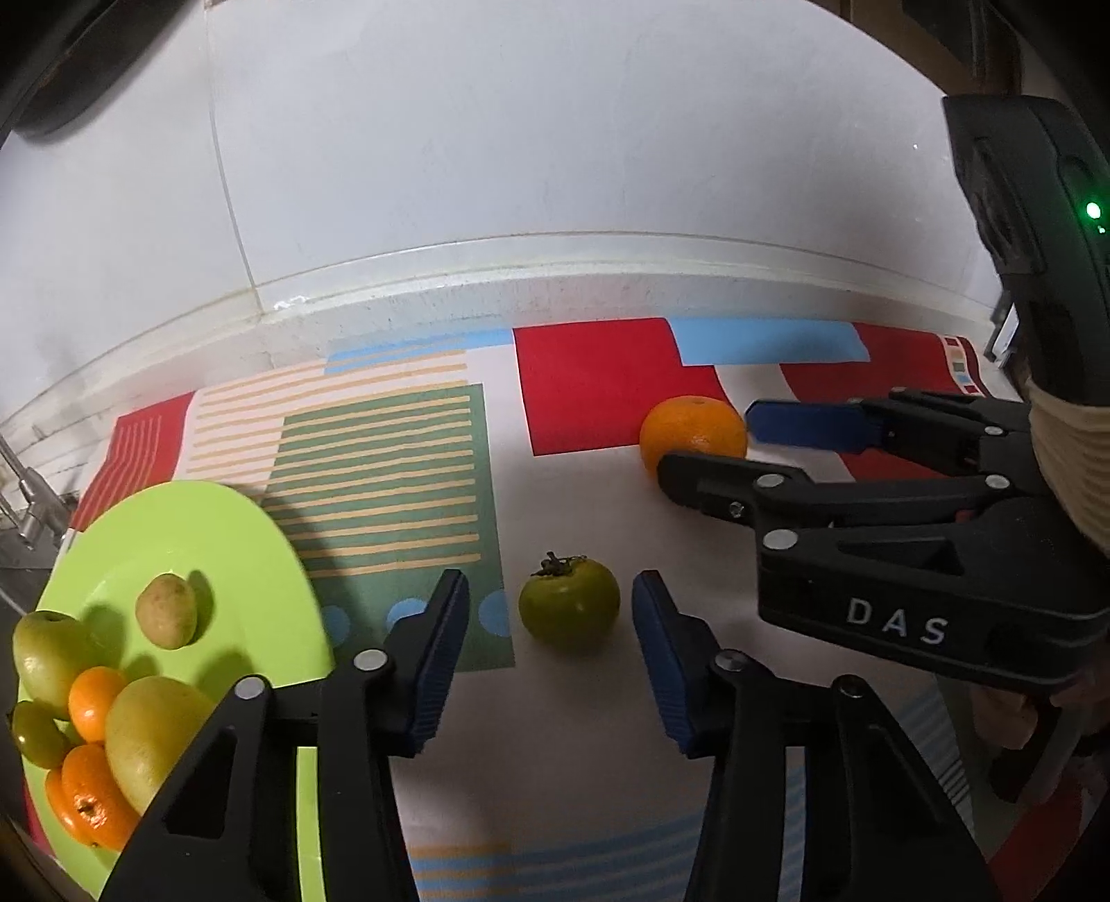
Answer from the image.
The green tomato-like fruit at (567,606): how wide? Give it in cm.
approx. 2.8 centimeters
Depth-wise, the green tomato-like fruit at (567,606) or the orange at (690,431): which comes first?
the green tomato-like fruit
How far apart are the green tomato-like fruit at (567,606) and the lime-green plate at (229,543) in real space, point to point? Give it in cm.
approx. 12.9 centimeters
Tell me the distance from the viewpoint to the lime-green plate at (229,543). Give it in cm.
approx. 12.8 centimeters
